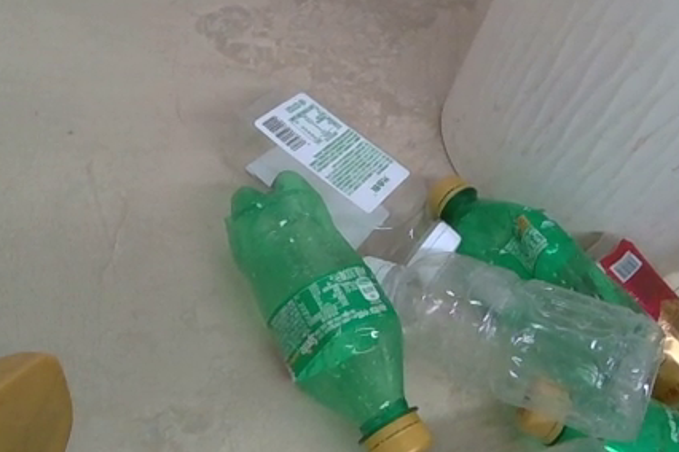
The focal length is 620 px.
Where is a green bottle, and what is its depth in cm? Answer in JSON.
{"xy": [327, 311], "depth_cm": 29.6}
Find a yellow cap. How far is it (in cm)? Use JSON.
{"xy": [400, 440], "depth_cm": 28.2}
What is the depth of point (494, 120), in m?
0.43
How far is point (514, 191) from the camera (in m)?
0.43
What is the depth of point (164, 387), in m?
0.30
